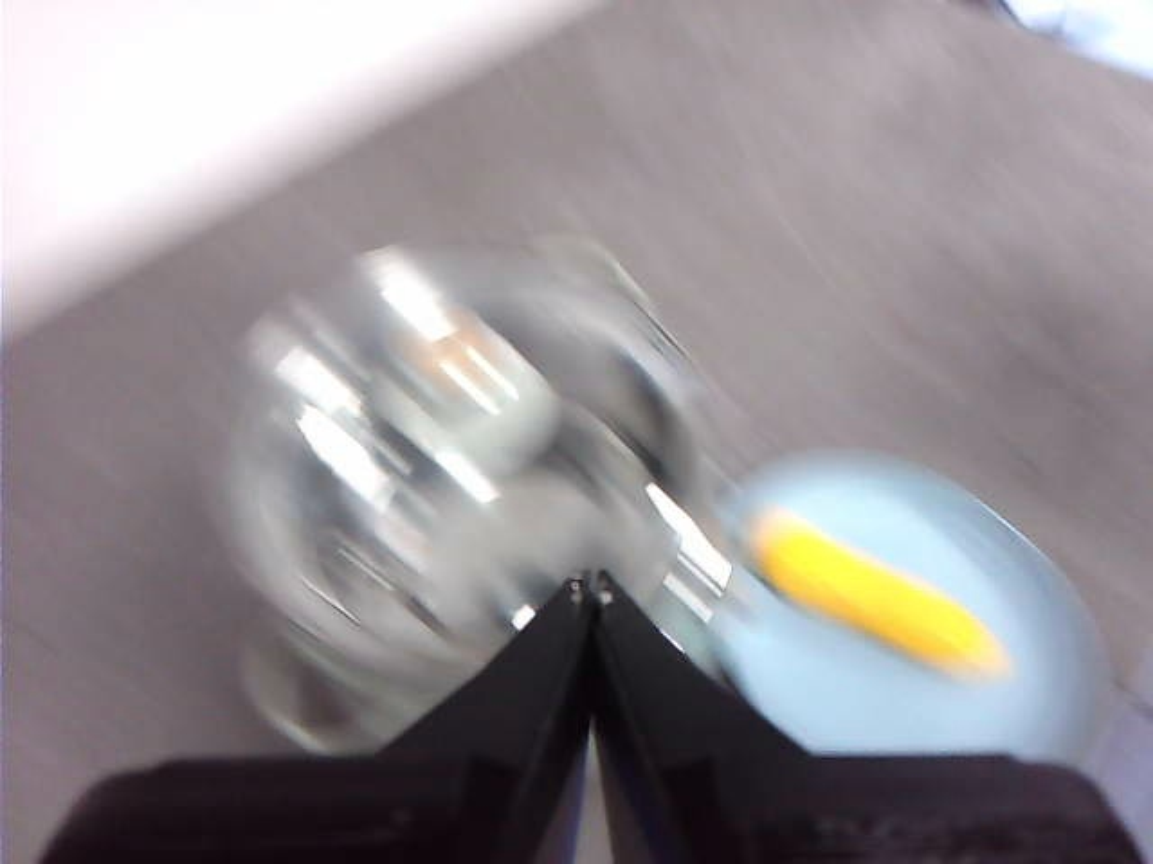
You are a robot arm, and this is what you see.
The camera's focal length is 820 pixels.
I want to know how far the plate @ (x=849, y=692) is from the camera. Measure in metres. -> 0.453 metres
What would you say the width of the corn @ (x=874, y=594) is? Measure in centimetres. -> 4.3 centimetres
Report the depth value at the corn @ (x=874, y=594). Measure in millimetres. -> 463 millimetres
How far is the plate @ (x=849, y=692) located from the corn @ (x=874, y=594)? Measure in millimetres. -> 55 millimetres
